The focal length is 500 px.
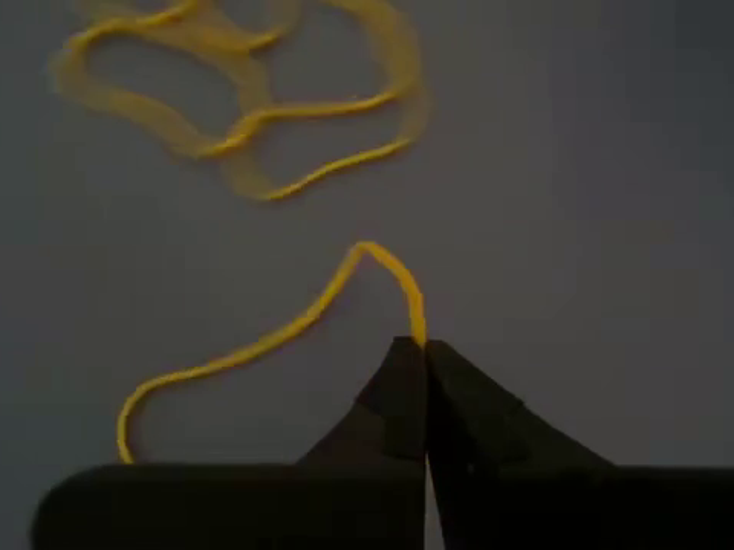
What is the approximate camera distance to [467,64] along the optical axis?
0.615ft

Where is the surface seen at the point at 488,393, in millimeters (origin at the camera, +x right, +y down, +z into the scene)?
(19, 19, 78)

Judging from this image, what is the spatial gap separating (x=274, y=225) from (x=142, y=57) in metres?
0.075

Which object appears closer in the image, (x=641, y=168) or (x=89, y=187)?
(x=89, y=187)

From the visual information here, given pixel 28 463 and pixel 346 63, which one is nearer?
pixel 28 463

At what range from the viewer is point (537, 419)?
0.070 m

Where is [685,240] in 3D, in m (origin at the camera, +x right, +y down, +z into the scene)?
(0.123, -0.013, 0.185)

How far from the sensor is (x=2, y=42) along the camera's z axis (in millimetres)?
171

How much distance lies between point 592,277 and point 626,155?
0.051 m

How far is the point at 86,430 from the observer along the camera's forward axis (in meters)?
0.156

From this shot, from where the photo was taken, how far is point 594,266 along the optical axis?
0.591 ft

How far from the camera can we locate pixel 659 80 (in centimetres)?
19.5

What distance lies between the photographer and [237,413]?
0.161 meters

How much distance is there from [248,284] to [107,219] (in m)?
0.051

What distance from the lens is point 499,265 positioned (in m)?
0.177

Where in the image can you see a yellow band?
(274, 336)

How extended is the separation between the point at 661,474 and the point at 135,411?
0.158 m
